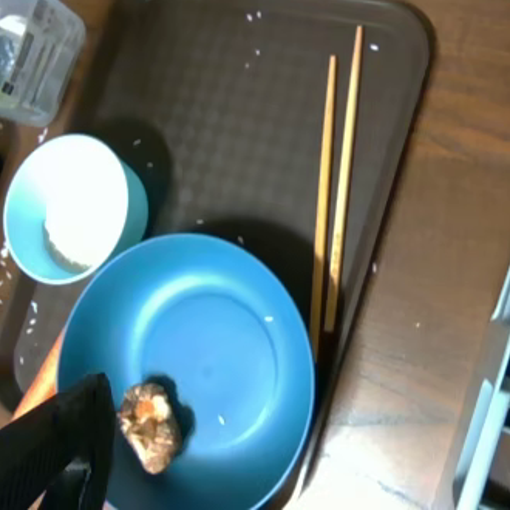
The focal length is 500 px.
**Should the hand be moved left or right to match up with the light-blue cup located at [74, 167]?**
Left

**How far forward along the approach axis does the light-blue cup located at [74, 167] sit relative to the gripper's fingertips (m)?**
0.337 m

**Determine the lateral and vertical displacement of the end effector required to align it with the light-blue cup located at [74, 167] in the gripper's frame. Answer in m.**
Left 0.217 m and down 0.058 m

